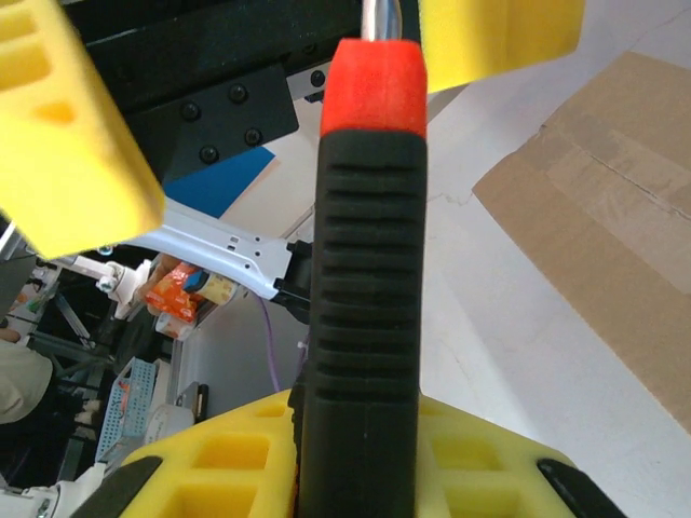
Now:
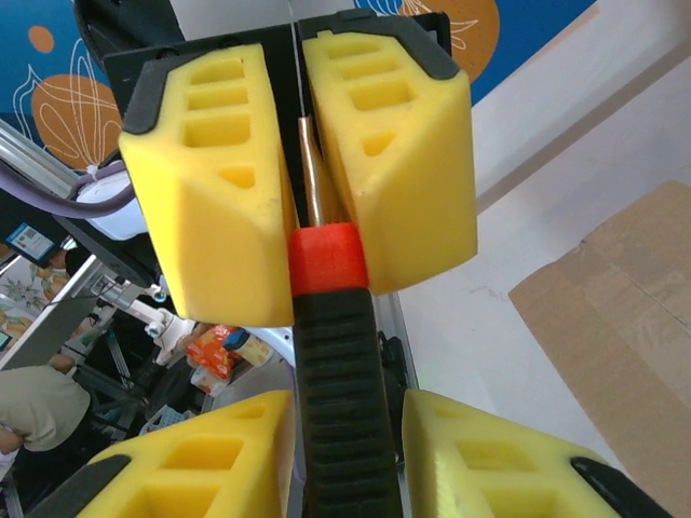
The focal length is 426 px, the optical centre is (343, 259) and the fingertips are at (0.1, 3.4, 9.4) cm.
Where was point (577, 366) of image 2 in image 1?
[545, 248]
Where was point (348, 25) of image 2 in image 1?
out of view
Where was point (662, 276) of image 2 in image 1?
[623, 148]
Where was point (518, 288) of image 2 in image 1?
[482, 182]
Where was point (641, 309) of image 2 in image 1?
[605, 183]
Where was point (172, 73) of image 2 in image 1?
out of view
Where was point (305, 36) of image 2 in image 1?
out of view
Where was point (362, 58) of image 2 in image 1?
out of view
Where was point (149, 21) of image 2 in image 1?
out of view
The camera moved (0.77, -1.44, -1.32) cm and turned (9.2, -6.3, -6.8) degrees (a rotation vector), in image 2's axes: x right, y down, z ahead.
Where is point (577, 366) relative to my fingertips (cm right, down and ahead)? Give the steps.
In image 1: (545, 248)
Lens distortion: small
With the camera's turn undone = (545, 248) rotated by (-9.2, 6.3, 6.8) degrees = (605, 347)
Disparity in x = 605 - 577 = 28 px
Pixels from centre = 605 - 343 = 262 px
Depth = (focal length · move right - pixels from centre · move ahead) / disparity = (426 · 0.77 - 262 · (-1.32)) / 28 = (328.02 - (-345.84)) / 28 = 673.86 / 28 = 24.1 cm
Right of the camera ≈ 13.4 cm
Down from the camera ≈ 6.2 cm
Offset = (right, down, depth) - fingertips = (13.4, 6.2, 24.1) - (0.1, 3.4, 9.4) = (13.3, 2.8, 14.7) cm
Would the fingertips close on that exact spot? no
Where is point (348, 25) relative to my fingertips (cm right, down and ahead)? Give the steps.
In image 1: out of view, so can't triangulate
Depth by eye ≈ 9.4 cm
Right of the camera = (x - centre x) · depth / focal length = (348 - 343) · 9.4 / 426 = 0.1 cm
Down from the camera = (y - centre y) · depth / focal length = (25 - 259) · 9.4 / 426 = -5.2 cm
Offset = (right, down, depth) - fingertips = (0.1, -5.2, 9.4) - (0.1, 3.4, 9.4) = (0.0, -8.6, 0.0) cm
Would the fingertips close on that exact spot? no
